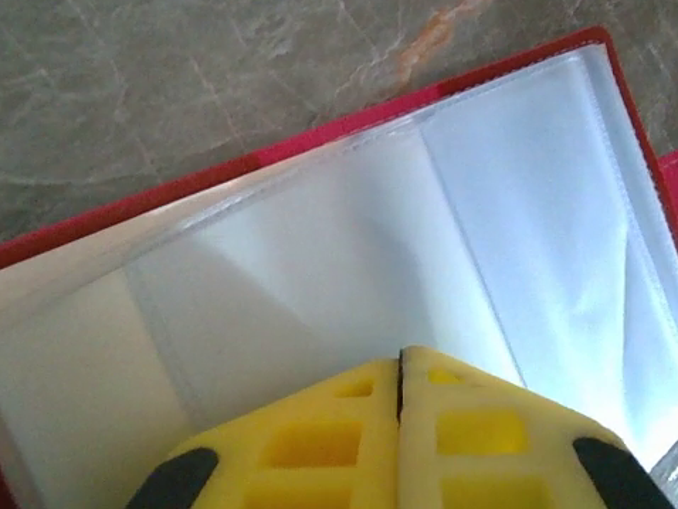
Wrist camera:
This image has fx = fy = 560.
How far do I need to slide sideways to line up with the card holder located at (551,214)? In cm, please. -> About 3.1 centimeters right, I think.
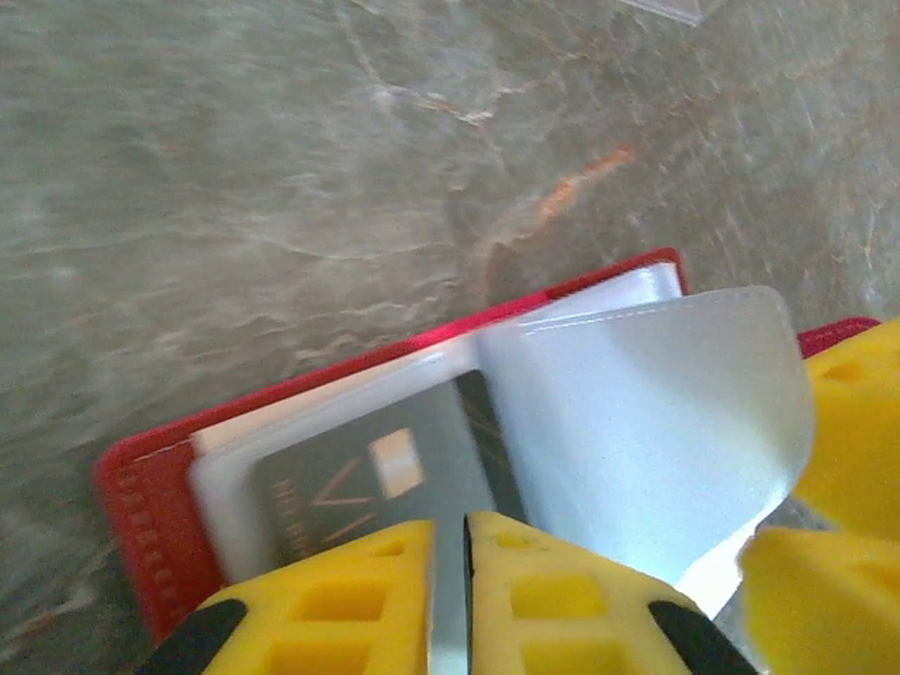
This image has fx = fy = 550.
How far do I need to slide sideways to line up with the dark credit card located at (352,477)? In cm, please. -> About 1.7 centimeters left, I think.
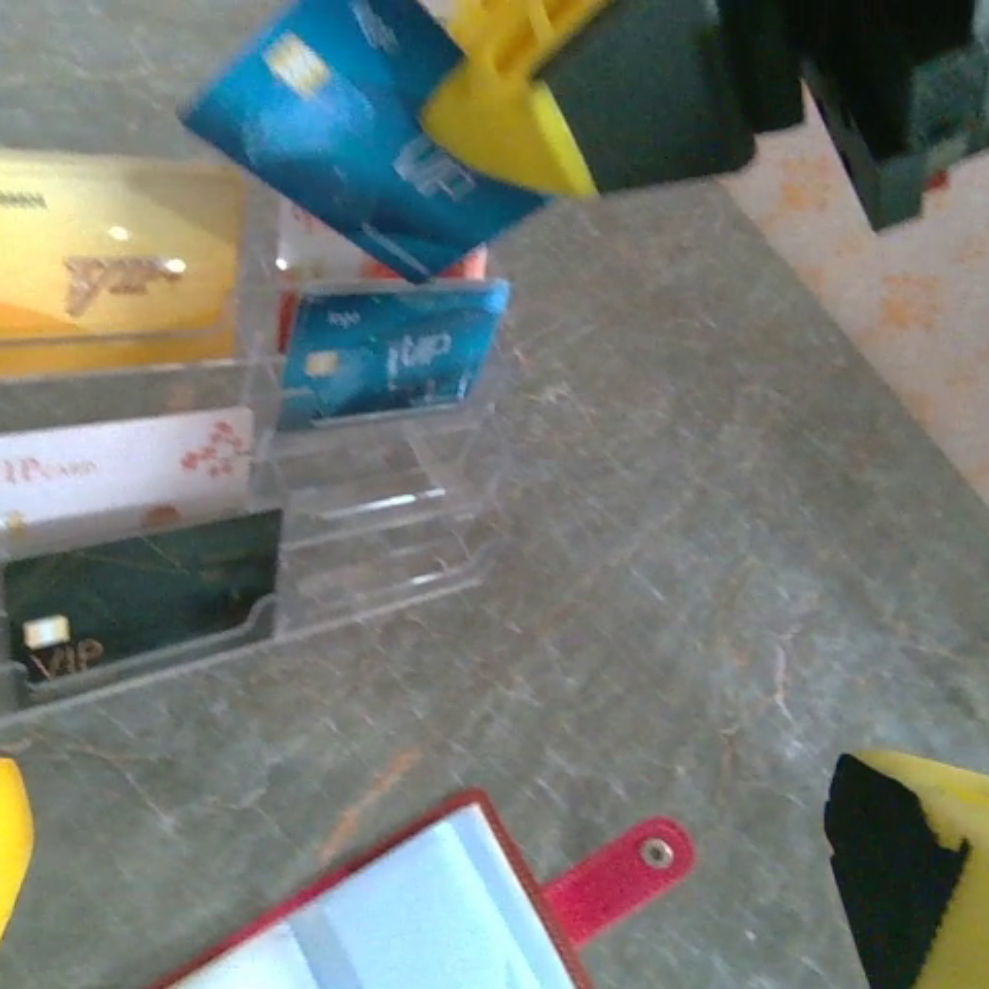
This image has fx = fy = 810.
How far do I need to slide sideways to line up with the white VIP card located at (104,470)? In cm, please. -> About 9.2 centimeters left, I think.
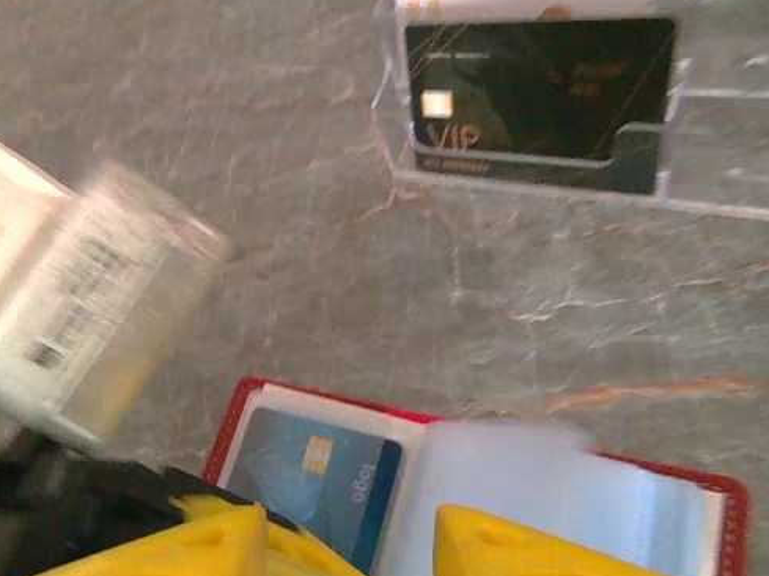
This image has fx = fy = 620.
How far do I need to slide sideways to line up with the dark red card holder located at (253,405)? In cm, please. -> About 3.5 centimeters left, I think.
